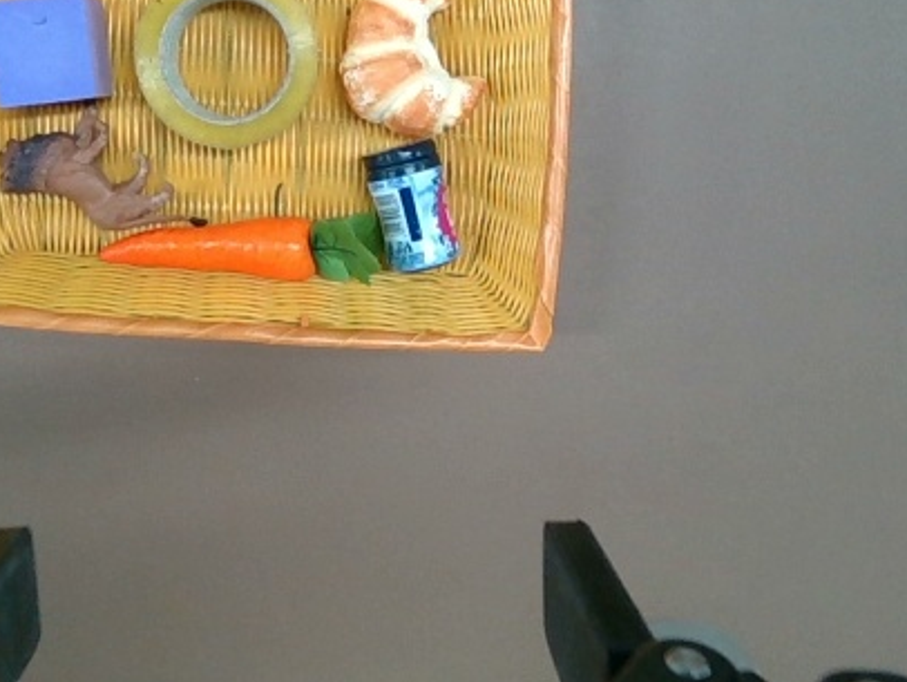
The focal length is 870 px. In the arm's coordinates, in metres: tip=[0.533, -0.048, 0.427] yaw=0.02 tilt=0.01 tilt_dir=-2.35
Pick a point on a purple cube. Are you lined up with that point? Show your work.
Purple cube: at (48, 41)
Spot straight below the gripper: (330, 242)
Gap right in the picture ≈ -0.163 m
Gap up in the picture ≈ 0.124 m
Picture right, in the arm's axes = (cos(yaw), sin(yaw)) = (cos(0.02), sin(0.02)) = (1.000, 0.020)
Picture up, in the arm's axes = (-sin(yaw), cos(yaw)) = (-0.020, 1.000)
Move = gap right × picture right + gap up × picture up = -0.163 × (1.000, 0.020) + 0.124 × (-0.020, 1.000) = (-0.165, 0.121) m
Goal = tip + move = (0.533, -0.048) + (-0.165, 0.121) = (0.368, 0.073) m
Distance to move = √((-0.165)² + 0.121²) = 0.205 m
Lined up (within 0.02 m)? 0.205 ≥ 0.02, so no
